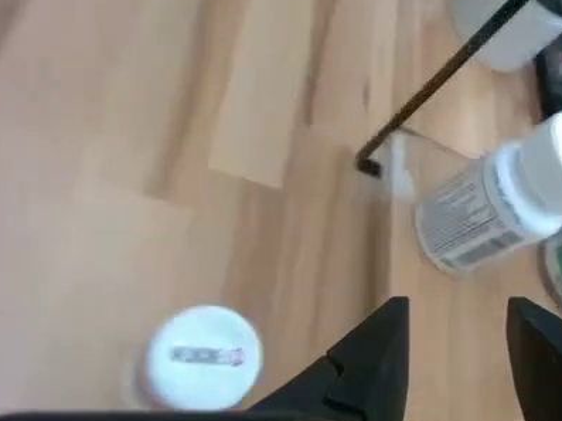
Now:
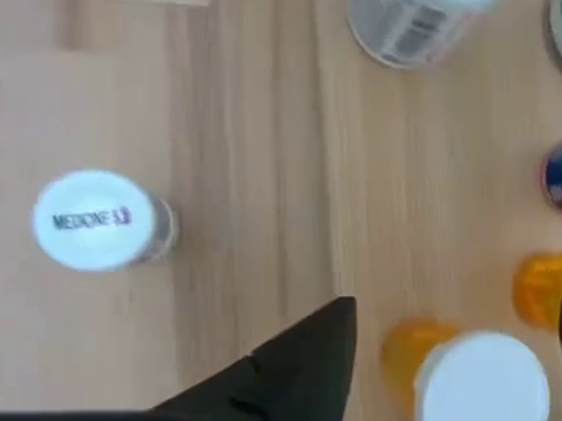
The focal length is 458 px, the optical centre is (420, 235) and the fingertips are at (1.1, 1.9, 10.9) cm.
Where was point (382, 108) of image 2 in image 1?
[433, 303]
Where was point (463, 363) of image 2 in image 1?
out of view
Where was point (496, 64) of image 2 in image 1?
[509, 284]
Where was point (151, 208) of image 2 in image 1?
[261, 354]
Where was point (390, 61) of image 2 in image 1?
[446, 267]
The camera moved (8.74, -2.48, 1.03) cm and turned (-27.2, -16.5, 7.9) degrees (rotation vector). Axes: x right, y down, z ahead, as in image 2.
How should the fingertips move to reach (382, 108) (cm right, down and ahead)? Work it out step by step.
Match in image 1: (433, 303)
Lens distortion: small
Without the rotation = (433, 303) rotated by (27.2, 16.5, -7.9) degrees = (570, 63)
Shift in x = 570 − 382 = 188 px
Pixels from centre = 570 − 420 = 150 px
Depth = (focal length × move right − pixels from centre × move ahead) ÷ shift = (458 × 8.74 − 150 × 1.03) ÷ 188 = (4002.92 − 154.5) ÷ 188 = 3848.42 ÷ 188 = 20.5 cm
Right of the camera = (x − centre x) × depth ÷ focal length = (382 − 420) × 20.5 ÷ 458 = -1.7 cm
Down from the camera = (y − centre y) × depth ÷ focal length = (108 − 235) × 20.5 ÷ 458 = -5.7 cm
Offset = (right, down, depth) − fingertips = (-1.7, -5.7, 20.5) − (1.1, 1.9, 10.9) = (-2.8, -7.6, 9.6) cm
Would the fingertips close on that exact spot? no
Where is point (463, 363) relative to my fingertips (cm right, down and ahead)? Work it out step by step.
Match in image 1: out of view, so can't triangulate
Depth by eye ≈ 14.0 cm
Right of the camera = (x − centre x) × depth ÷ focal length = (463 − 420) × 14.0 ÷ 458 = 1.3 cm
Down from the camera = (y − centre y) × depth ÷ focal length = (363 − 235) × 14.0 ÷ 458 = 3.9 cm
Offset = (right, down, depth) − fingertips = (1.3, 3.9, 14.0) − (1.1, 1.9, 10.9) = (0.2, 2.0, 3.1) cm
Would the fingertips close on that exact spot? no
